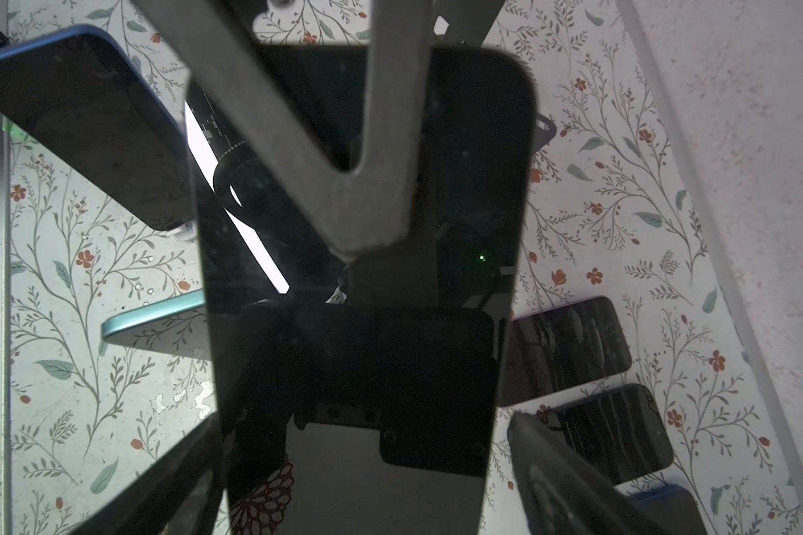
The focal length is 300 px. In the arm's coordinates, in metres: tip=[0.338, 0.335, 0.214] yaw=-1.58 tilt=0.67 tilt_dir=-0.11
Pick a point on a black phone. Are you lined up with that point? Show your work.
Black phone: at (566, 344)
Going straight down, the gripper lands at: (368, 429)
Error right in the image: about 0.208 m
Error up in the image: about 0.012 m
Image right, in the arm's axes = (cos(yaw), sin(yaw)) = (cos(-1.58), sin(-1.58)) = (-0.009, -1.000)
Image up, in the arm's axes = (-sin(yaw), cos(yaw)) = (1.000, -0.009)
Move = error right * image right + error up * image up = 0.208 * (-0.009, -1.000) + 0.012 * (1.000, -0.009) = (0.010, -0.208) m
New position = tip + move = (0.338, 0.335) + (0.010, -0.208) = (0.348, 0.127) m
Length of the move = sqrt(0.010^2 + (-0.208)^2) = 0.208 m
Lined up (within 0.02 m)? 0.208 >= 0.02, so no
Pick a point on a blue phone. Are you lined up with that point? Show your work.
Blue phone: at (60, 82)
Going straight down, the gripper lands at: (368, 429)
Error right in the image: about -0.164 m
Error up in the image: about 0.153 m
Image right, in the arm's axes = (cos(yaw), sin(yaw)) = (cos(-1.58), sin(-1.58)) = (-0.009, -1.000)
Image up, in the arm's axes = (-sin(yaw), cos(yaw)) = (1.000, -0.009)
Move = error right * image right + error up * image up = -0.164 * (-0.009, -1.000) + 0.153 * (1.000, -0.009) = (0.154, 0.163) m
New position = tip + move = (0.338, 0.335) + (0.154, 0.163) = (0.492, 0.498) m
Length of the move = sqrt(0.154^2 + 0.163^2) = 0.224 m
Lined up (within 0.02 m)? 0.224 >= 0.02, so no
